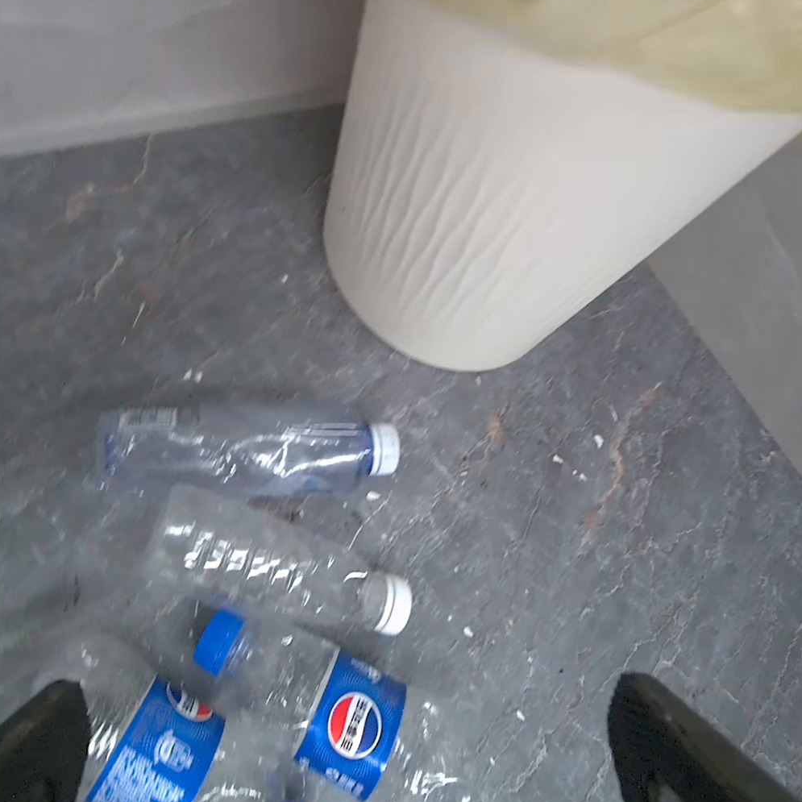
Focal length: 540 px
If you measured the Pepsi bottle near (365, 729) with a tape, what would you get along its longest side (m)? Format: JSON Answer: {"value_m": 0.188}
